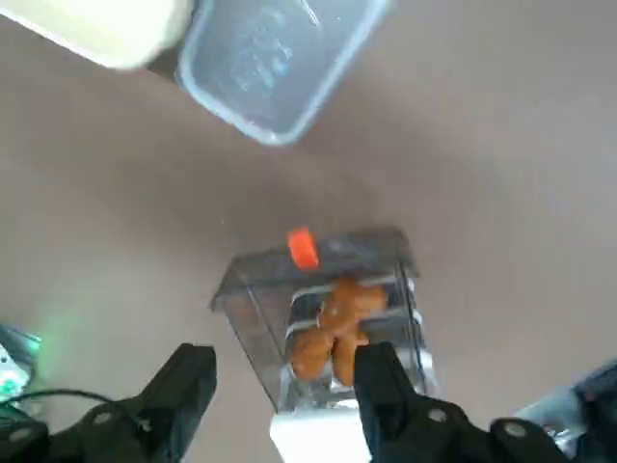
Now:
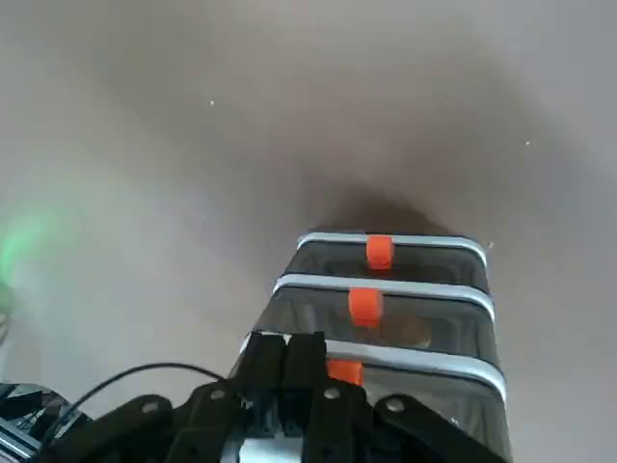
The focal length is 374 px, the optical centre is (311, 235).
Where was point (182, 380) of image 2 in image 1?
[209, 421]
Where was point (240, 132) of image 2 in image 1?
[244, 236]
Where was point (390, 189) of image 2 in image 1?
[347, 255]
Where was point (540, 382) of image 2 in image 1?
[466, 354]
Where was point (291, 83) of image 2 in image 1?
[275, 205]
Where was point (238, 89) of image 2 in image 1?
[240, 212]
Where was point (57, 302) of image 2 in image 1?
[93, 382]
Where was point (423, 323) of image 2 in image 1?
[383, 335]
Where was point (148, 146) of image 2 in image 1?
[176, 253]
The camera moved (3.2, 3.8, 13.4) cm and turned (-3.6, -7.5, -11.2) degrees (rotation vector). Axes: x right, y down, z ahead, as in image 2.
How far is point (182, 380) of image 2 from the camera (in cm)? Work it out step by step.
Same point in image 1: (209, 421)
Lens distortion: small
Without the rotation = (209, 421) rotated by (3.6, 7.5, 11.2) degrees = (232, 370)
Parallax in x = 232 - 182 = 50 px
Pixels from centre = 232 - 311 = -79 px
Depth = (focal length * move right - pixels from centre * move ahead) / parallax = (374 * 3.2 - (-79) * 13.4) / 50 = (1196.8 - (-1058.6)) / 50 = 2255.4 / 50 = 45.1 cm
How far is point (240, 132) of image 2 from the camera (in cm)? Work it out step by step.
Same point in image 1: (244, 236)
Lens distortion: small
Without the rotation = (244, 236) rotated by (3.6, 7.5, 11.2) degrees = (297, 205)
Parallax in y = 205 - 132 = 73 px
Pixels from centre = 205 - 235 = -30 px
Depth = (focal length * move down - pixels from centre * move ahead) / parallax = (374 * 3.8 - (-30) * 13.4) / 73 = (1421.2 - (-402)) / 73 = 1823.2 / 73 = 25.0 cm
